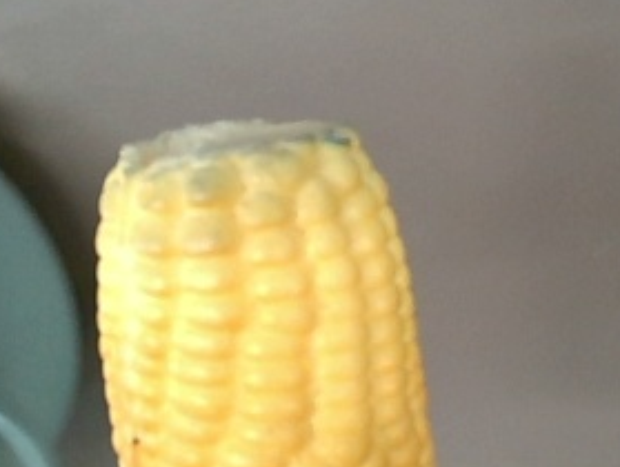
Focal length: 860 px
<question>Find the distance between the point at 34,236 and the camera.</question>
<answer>approximately 41.7 centimeters</answer>
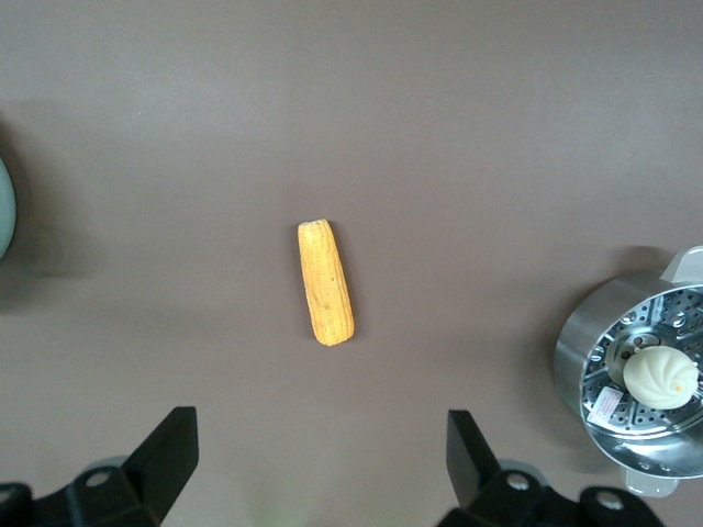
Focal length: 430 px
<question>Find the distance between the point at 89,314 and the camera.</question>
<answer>approximately 57.4 centimeters</answer>
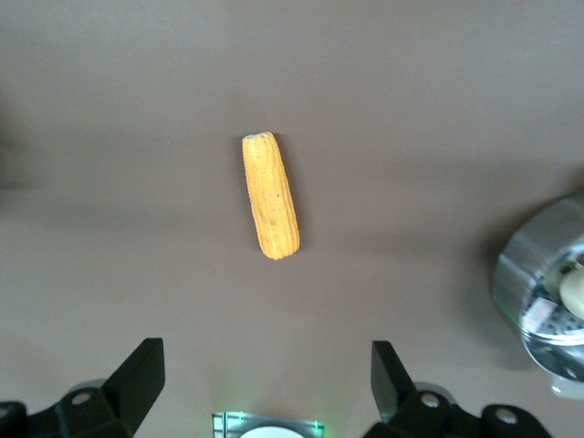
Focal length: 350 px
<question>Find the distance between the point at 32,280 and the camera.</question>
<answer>approximately 52.7 centimeters</answer>
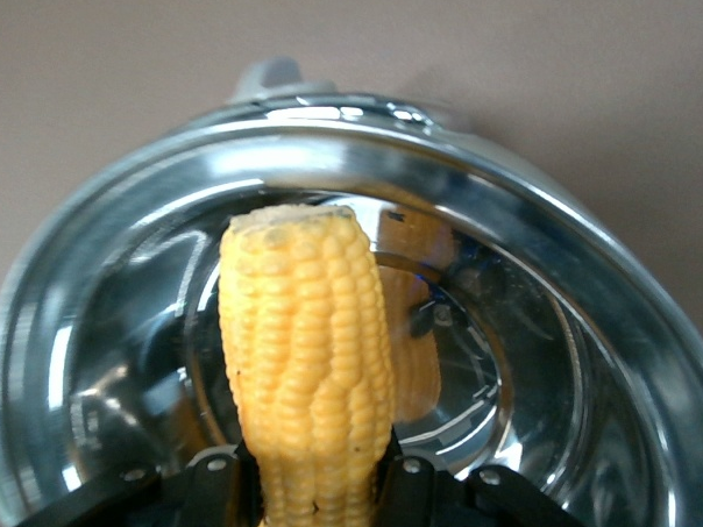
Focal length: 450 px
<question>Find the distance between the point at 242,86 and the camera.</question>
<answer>approximately 24.9 centimeters</answer>
